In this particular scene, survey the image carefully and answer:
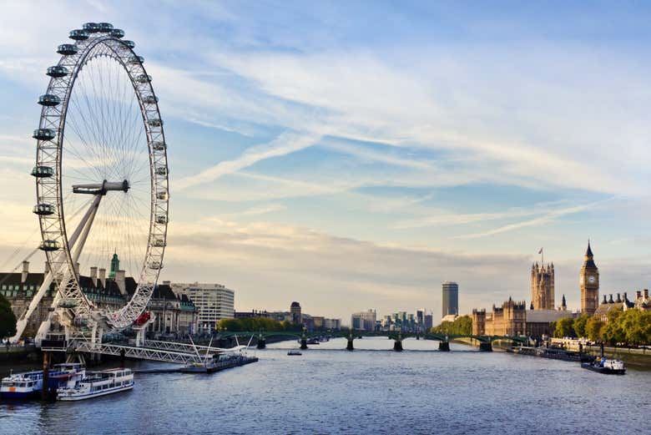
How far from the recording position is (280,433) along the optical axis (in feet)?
202

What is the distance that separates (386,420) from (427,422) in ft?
11.9

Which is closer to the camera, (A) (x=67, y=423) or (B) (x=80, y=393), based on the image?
(A) (x=67, y=423)

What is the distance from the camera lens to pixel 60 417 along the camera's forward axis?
6444cm

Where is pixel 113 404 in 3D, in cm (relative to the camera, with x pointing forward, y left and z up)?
(7388, 1940, -1708)

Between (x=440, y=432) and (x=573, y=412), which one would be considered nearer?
(x=440, y=432)

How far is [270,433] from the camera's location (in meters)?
61.5

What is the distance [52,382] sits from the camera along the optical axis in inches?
3002

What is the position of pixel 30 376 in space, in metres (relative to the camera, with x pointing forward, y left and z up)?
(74.25, 27.09, -14.64)

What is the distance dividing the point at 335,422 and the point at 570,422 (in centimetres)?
2067

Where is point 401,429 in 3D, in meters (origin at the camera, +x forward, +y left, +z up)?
(64.75, -6.11, -16.97)

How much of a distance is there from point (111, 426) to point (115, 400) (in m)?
15.4

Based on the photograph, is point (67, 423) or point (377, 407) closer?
point (67, 423)

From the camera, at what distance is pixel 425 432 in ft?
208

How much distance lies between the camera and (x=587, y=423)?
69.7 meters

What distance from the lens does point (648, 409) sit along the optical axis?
77.6 m

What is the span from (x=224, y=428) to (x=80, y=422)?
36.4 feet

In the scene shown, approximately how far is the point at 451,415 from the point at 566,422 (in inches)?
397

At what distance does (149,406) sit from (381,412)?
21.3 metres

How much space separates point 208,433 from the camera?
60.6 meters

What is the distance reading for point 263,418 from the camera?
6912cm
